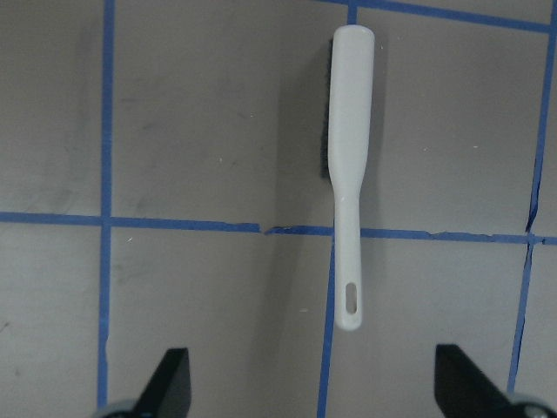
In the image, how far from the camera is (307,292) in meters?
0.442

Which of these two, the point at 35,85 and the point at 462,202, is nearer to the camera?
the point at 35,85

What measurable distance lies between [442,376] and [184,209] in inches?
12.58

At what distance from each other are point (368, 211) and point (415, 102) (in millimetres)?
128

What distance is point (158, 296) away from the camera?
16.45 inches

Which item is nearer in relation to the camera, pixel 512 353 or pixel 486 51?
pixel 486 51

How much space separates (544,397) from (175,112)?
562 mm

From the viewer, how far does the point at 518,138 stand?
1.504 ft

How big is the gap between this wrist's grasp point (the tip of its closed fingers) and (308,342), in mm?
304

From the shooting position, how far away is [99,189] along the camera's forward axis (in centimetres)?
39.7

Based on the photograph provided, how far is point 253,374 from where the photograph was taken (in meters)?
0.443

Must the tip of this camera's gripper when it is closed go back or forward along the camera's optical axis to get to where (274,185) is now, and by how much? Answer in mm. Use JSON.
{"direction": "forward", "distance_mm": 263}

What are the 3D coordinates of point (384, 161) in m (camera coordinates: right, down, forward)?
(0.109, -0.049, 0.438)

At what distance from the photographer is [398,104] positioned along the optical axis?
433 mm

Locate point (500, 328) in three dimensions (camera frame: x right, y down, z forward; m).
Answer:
(0.262, 0.148, 0.484)

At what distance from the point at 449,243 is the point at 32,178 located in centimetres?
44.4

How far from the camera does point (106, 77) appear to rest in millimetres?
386

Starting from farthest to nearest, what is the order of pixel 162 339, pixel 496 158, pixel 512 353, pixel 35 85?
pixel 512 353
pixel 496 158
pixel 162 339
pixel 35 85

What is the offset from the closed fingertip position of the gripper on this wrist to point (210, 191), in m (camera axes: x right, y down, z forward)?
(-0.086, -0.076, 0.254)

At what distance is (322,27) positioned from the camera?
16.19 inches

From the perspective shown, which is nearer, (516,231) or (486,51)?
(486,51)

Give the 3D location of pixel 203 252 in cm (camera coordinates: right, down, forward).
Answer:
(-8.4, 4.9, 41.9)

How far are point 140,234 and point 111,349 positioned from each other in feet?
0.410

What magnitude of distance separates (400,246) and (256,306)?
17.4 cm

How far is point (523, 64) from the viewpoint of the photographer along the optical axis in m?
0.449

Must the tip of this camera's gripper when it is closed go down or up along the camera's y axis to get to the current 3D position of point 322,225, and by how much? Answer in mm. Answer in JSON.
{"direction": "up", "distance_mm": 40}

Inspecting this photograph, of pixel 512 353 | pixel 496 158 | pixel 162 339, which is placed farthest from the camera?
pixel 512 353
